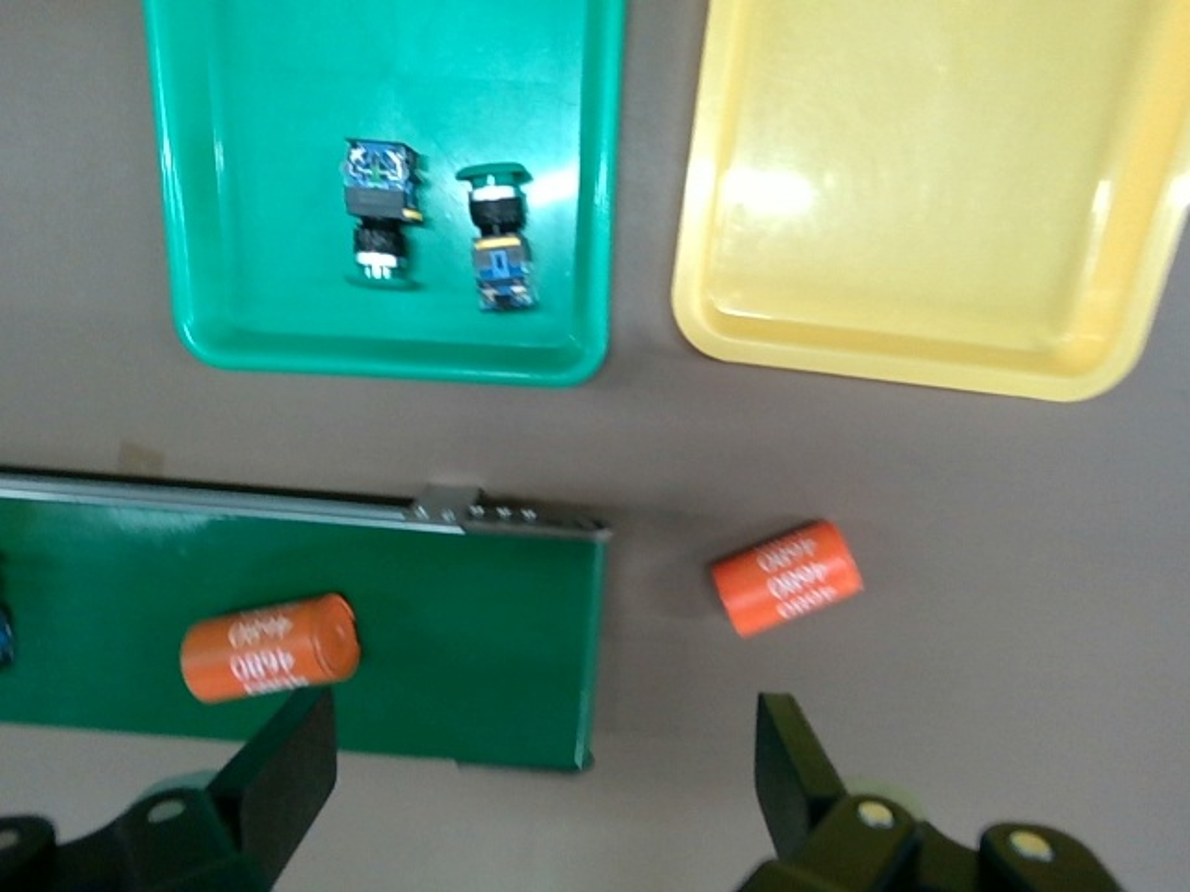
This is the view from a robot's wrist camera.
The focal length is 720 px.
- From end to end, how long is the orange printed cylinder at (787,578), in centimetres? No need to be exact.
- about 8 centimeters
